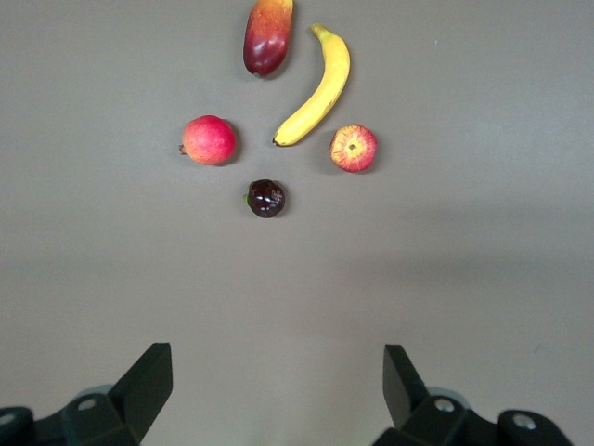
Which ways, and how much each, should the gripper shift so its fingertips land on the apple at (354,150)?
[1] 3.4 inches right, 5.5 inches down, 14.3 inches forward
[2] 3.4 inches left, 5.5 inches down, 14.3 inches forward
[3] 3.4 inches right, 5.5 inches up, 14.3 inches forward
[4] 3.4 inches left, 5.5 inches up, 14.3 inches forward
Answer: [3] 3.4 inches right, 5.5 inches up, 14.3 inches forward
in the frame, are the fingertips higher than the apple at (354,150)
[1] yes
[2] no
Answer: [2] no
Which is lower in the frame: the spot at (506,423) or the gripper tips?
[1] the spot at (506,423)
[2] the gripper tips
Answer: [1] the spot at (506,423)
